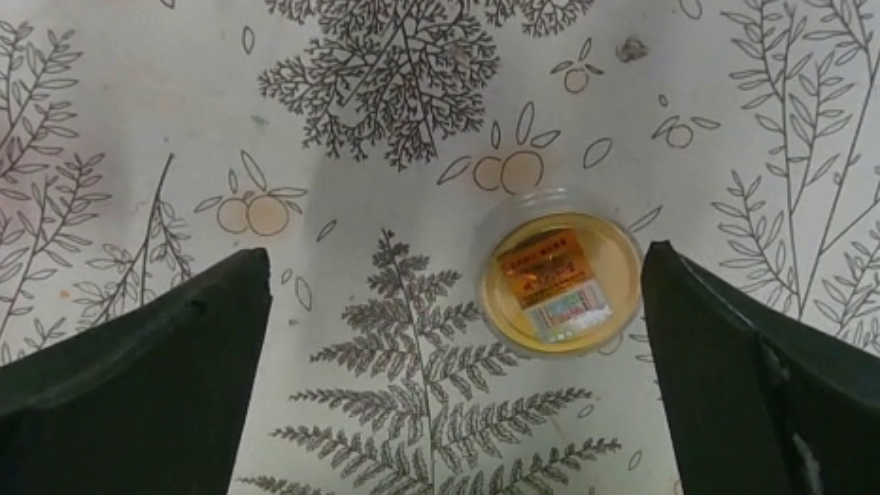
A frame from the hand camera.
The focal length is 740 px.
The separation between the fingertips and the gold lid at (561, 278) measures 2.9 centimetres.
